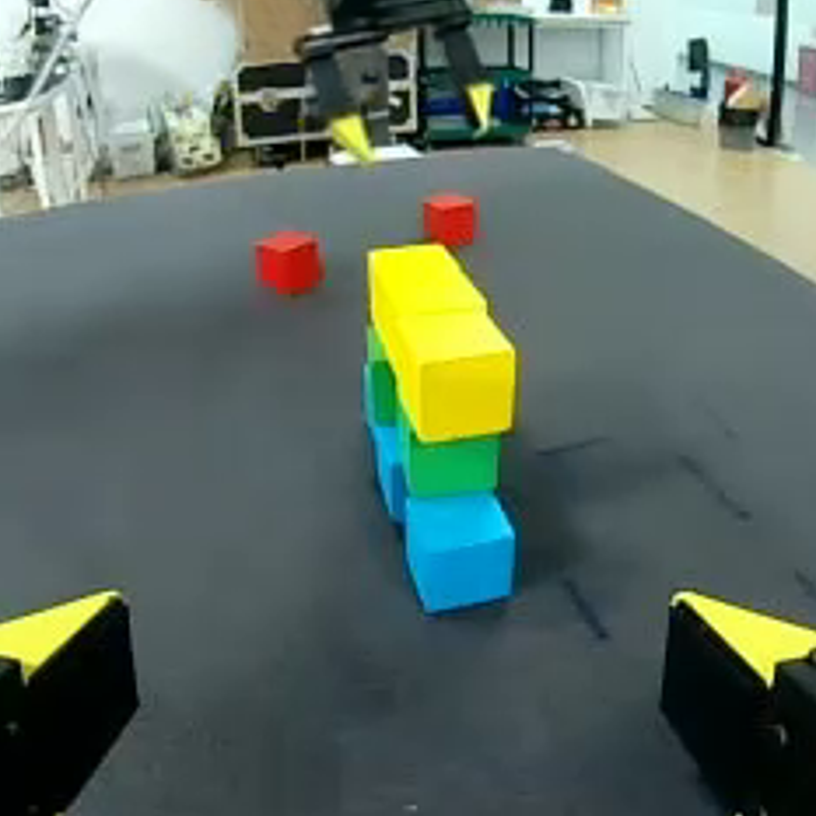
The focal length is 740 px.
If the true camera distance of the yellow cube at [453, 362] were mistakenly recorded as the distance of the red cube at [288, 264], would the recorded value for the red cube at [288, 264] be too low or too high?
too low
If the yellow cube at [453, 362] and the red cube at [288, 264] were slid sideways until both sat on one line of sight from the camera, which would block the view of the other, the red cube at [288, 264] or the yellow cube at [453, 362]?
the yellow cube
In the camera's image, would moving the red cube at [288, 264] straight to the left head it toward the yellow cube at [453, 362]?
no
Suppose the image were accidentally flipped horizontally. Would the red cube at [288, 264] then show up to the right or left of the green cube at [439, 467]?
right
